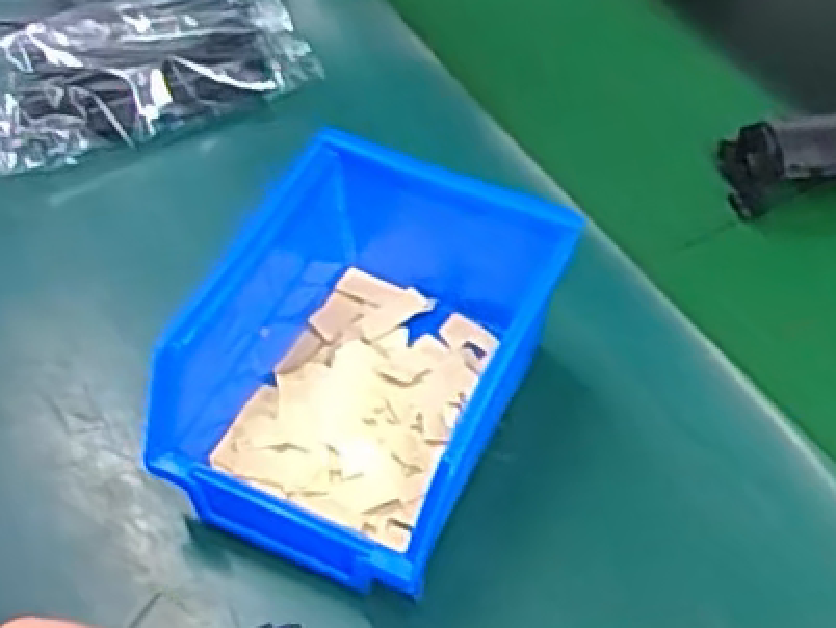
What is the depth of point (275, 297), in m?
0.386
